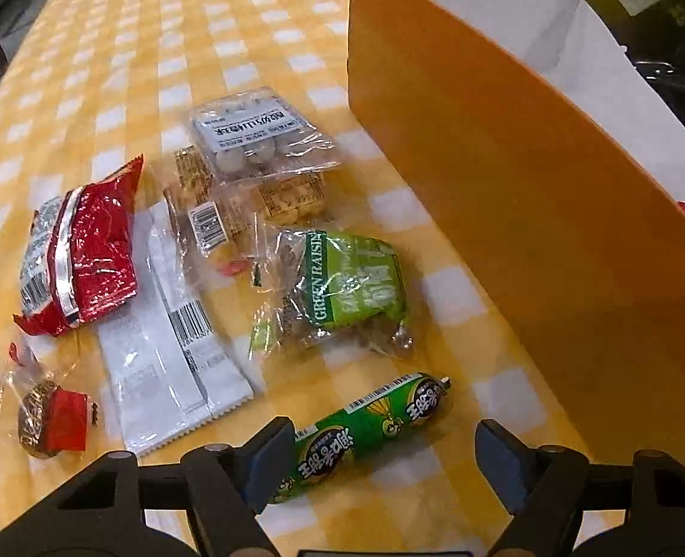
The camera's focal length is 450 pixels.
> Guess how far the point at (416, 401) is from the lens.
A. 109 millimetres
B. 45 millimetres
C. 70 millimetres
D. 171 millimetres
D.
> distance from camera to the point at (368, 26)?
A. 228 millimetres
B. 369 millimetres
A.
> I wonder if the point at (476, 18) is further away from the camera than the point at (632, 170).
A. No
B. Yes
B.
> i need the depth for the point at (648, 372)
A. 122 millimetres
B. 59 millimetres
A.
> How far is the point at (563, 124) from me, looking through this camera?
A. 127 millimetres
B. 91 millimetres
A.
